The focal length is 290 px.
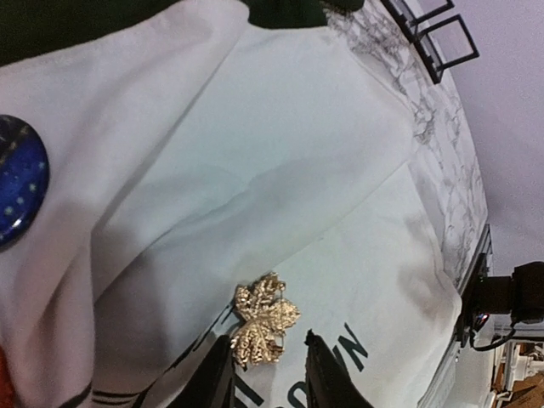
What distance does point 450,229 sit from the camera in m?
0.278

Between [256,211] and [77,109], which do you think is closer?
[77,109]

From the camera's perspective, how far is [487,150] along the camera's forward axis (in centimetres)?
46.0

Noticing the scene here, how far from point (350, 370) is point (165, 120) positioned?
0.155 metres

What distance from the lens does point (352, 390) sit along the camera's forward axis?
0.060 metres

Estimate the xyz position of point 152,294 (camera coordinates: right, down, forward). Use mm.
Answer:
(-35, 28, 80)

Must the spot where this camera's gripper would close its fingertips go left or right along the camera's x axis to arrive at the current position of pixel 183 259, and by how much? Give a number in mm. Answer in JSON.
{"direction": "left", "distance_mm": 28}

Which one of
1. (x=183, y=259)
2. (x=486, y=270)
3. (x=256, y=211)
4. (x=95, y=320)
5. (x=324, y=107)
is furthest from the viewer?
(x=486, y=270)

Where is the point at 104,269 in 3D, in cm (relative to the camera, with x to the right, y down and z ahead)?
(-4.7, 2.0, 7.2)

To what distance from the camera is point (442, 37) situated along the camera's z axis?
1.519 ft

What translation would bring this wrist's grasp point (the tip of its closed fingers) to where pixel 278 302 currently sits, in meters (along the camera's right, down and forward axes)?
(0.003, -0.009, 0.026)

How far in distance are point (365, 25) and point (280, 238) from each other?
228mm

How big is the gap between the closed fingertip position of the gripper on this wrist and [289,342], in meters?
0.031

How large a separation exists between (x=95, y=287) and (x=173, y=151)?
53mm

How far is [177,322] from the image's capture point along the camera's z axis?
0.274ft

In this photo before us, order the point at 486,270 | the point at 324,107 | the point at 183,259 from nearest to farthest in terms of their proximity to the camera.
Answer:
the point at 183,259
the point at 324,107
the point at 486,270

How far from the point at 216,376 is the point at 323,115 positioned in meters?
0.127

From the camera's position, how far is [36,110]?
0.070 m

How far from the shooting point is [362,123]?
0.153 metres

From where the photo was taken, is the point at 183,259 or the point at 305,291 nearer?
the point at 183,259

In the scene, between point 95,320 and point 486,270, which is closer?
point 95,320

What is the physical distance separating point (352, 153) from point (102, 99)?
11.5cm

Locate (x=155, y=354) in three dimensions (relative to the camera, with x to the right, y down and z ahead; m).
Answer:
(-0.036, 0.049, 0.078)

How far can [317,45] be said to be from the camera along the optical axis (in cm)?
14.6

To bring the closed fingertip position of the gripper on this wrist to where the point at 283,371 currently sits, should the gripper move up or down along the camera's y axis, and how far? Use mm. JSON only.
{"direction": "down", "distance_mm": 25}

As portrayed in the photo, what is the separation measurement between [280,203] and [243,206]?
17mm

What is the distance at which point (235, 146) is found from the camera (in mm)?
115
